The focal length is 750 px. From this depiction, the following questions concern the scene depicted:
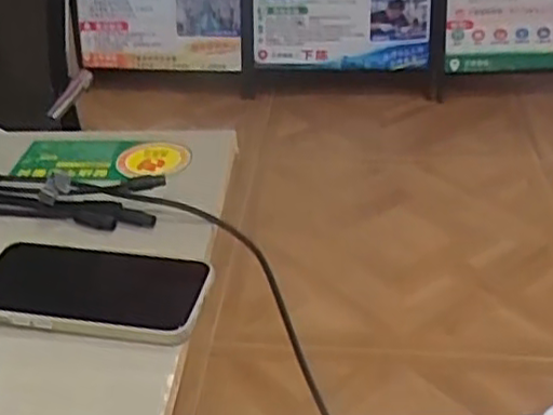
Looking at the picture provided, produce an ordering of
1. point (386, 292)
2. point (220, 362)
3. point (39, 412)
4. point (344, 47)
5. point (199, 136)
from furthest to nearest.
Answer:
point (344, 47) > point (386, 292) > point (220, 362) > point (199, 136) > point (39, 412)

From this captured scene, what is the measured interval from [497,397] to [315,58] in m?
1.37

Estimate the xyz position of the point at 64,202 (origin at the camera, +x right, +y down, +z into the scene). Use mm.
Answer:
(-158, -4, 556)

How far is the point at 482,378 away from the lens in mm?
1416

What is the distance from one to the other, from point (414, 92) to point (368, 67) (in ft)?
0.54

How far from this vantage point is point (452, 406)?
1428mm

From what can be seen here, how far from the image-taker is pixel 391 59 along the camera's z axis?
2422 mm

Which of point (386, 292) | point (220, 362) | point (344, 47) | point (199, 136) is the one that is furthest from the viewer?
point (344, 47)

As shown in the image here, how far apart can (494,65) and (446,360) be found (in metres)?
1.24

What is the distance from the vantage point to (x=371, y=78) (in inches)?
93.52

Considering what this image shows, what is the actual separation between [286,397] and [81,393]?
3.249 feet

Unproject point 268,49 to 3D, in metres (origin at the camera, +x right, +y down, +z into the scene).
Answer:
(-0.027, -0.526, 2.487)

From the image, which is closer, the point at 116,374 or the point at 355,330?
the point at 116,374

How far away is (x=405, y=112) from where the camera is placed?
2336 millimetres

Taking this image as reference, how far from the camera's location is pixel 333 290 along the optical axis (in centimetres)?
156.2

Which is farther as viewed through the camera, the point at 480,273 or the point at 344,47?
the point at 344,47

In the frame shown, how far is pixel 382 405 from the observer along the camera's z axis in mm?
1440

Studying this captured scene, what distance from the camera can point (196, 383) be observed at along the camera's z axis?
4.364 feet

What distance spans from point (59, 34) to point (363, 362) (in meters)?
0.81

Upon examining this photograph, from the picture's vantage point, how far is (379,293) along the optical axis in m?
1.56

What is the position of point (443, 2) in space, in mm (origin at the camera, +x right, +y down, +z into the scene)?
(559, -686, 2517)

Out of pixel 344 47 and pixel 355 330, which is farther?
pixel 344 47

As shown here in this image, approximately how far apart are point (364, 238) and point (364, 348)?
1.049 feet
